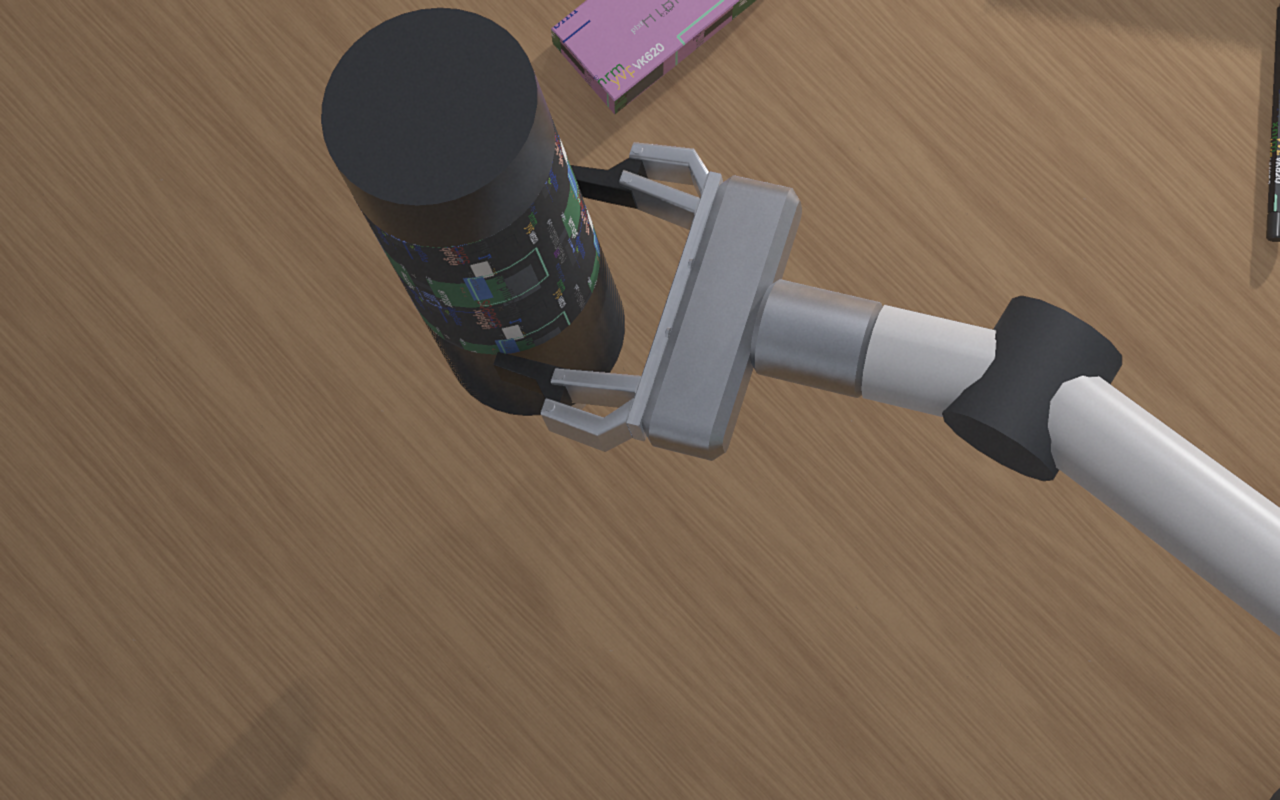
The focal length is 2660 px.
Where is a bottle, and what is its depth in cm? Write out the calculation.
Location: (473, 199)
Opposite edges: (389, 259), (567, 159)
Size in the image = sqrt((567 - 389)^2 + (259 - 159)^2) = 204 px
True size ≈ 8.5 cm
Distance = focal length * true size / size in the image = 2660 * 8.5 / 204 = 110.8 cm
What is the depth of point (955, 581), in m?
1.376
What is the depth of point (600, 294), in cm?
120.0
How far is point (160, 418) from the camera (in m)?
1.394
